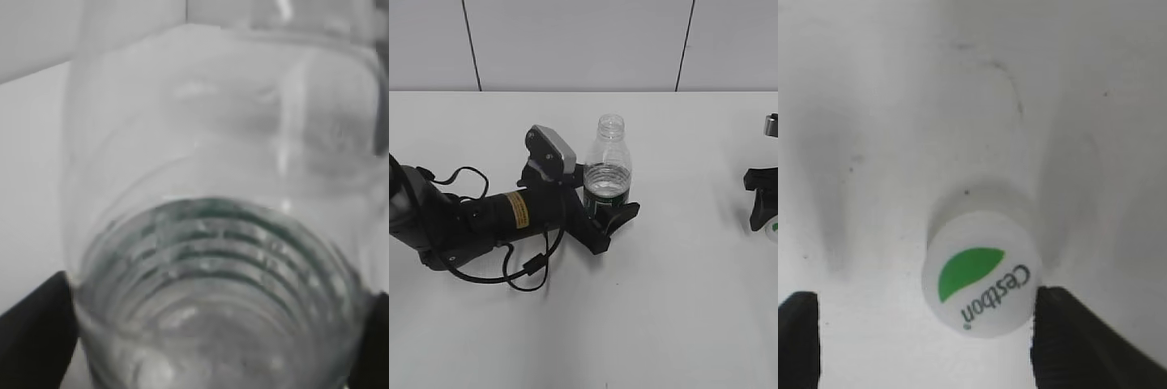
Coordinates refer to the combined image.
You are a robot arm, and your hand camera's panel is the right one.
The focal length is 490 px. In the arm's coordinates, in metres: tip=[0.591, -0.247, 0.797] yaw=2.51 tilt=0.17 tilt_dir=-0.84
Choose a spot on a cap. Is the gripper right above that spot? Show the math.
Cap: pixel (982, 272)
Where the gripper would land: (929, 317)
Error right in the image ≈ 0.012 m
Error up in the image ≈ 0.014 m
Image right, in the arm's axes = (cos(yaw), sin(yaw)) = (cos(2.51), sin(2.51)) = (-0.807, 0.590)
Image up, in the arm's axes = (-sin(yaw), cos(yaw)) = (-0.590, -0.807)
Move = error right × image right + error up × image up = 0.012 × (-0.807, 0.590) + 0.014 × (-0.590, -0.807) = (-0.018, -0.004) m
Target = tip + move = (0.591, -0.247) + (-0.018, -0.004) = (0.573, -0.251) m
Distance to move = √((-0.018)² + (-0.004)²) = 0.018 m
Lined up (within 0.02 m)? 0.018 < 0.02, so yes
